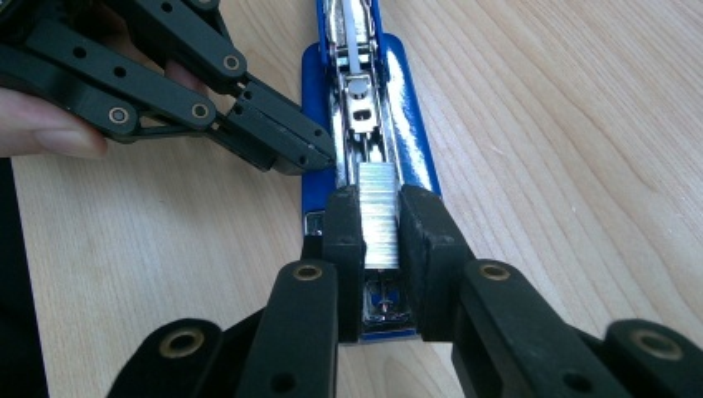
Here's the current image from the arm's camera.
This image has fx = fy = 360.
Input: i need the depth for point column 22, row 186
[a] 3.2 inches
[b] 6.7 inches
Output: b
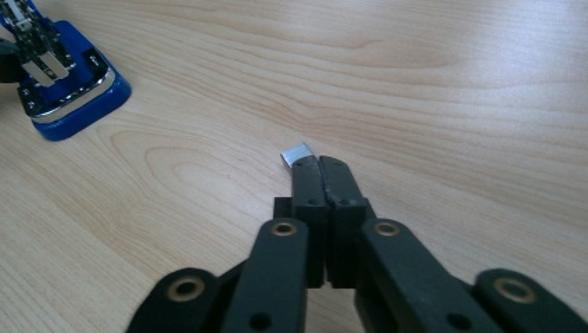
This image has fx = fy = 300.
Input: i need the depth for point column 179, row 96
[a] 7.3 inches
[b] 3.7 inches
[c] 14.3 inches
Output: a
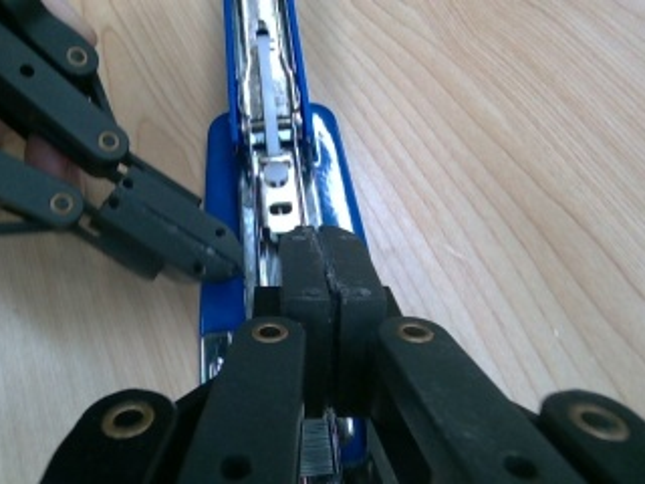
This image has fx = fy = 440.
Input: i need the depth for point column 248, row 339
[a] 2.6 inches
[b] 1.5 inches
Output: a
